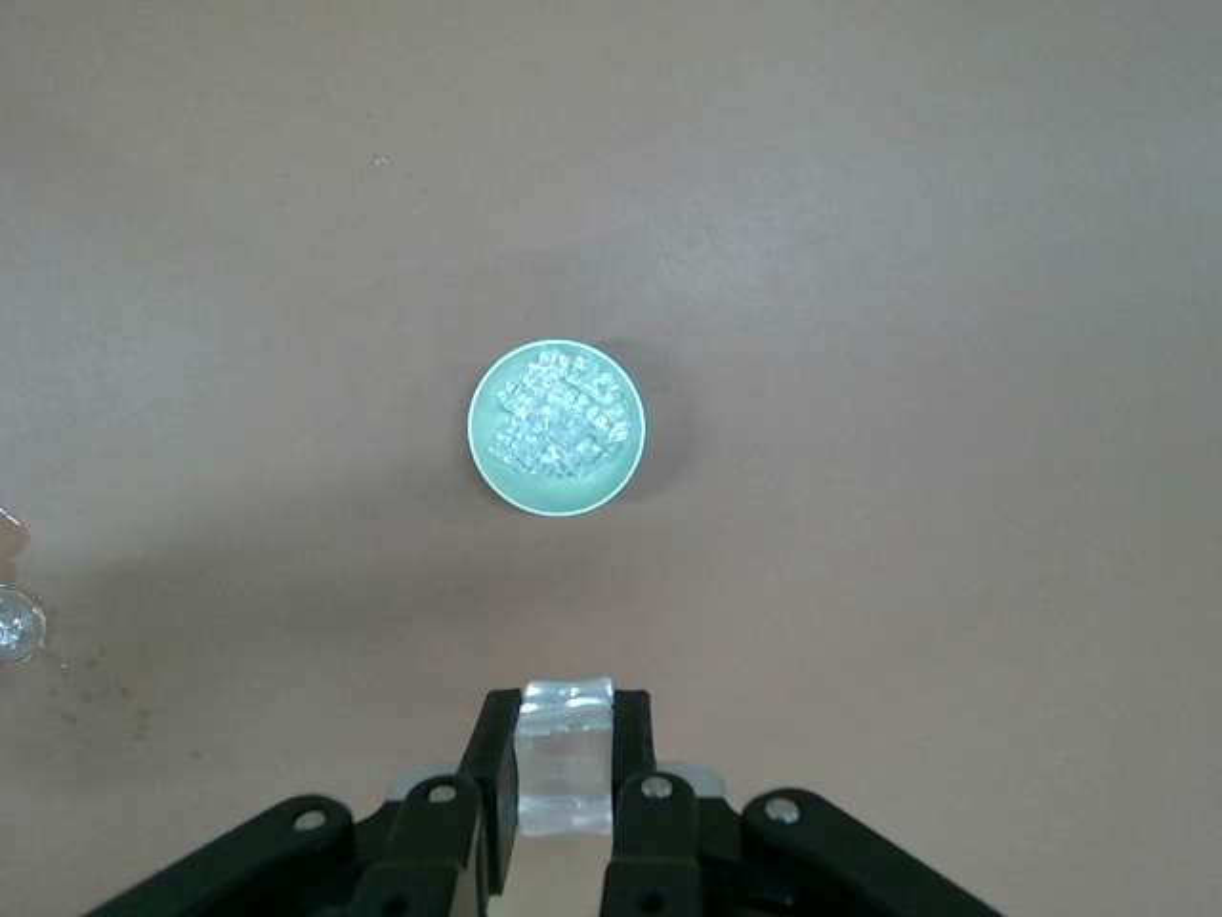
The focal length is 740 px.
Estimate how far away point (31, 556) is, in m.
0.64
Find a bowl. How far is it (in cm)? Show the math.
Location: (484, 455)
Edge pixels: (468, 428), (646, 428)
Size in the image = 646 − 468 = 178 px
Actual size ≈ 13.8 cm
Distance from the camera = focal length × actual size / size in the image = 740 × 13.8 / 178 = 57.4 cm
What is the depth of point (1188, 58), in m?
0.56
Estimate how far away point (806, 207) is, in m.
0.58
